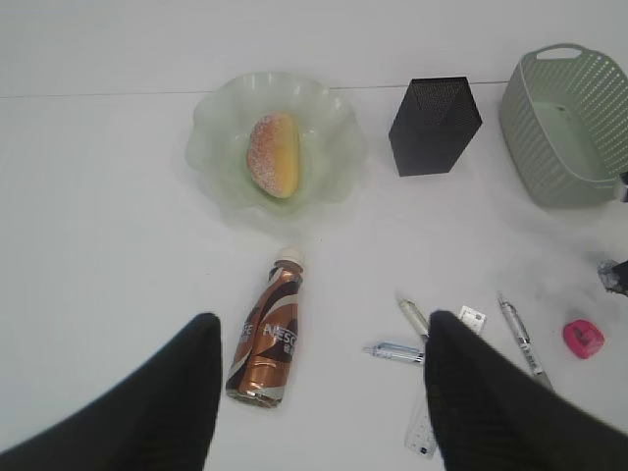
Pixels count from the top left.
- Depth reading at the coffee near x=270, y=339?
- Roughly 19 in
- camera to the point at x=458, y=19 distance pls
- Roughly 31 in
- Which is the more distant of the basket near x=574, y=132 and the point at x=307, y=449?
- The basket near x=574, y=132
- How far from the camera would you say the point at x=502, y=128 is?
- Roughly 27 in
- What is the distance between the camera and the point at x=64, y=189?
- Roughly 23 in
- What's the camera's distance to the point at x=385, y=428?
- Roughly 20 in
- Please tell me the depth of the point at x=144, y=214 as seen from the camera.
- Roughly 23 in
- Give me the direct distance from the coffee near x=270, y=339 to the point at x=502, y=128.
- Roughly 18 in
